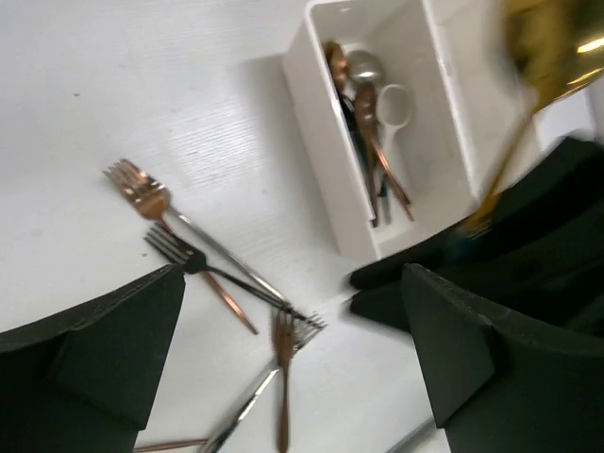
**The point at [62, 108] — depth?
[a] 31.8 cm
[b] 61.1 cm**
a

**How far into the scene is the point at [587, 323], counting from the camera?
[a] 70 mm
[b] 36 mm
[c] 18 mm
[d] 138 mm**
d

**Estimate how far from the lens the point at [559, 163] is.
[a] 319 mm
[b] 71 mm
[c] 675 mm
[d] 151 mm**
d

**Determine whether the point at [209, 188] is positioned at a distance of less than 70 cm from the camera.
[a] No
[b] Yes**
b

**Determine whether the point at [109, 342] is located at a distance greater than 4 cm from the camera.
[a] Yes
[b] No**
a

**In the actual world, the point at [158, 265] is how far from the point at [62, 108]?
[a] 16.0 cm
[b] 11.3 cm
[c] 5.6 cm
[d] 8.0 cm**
a

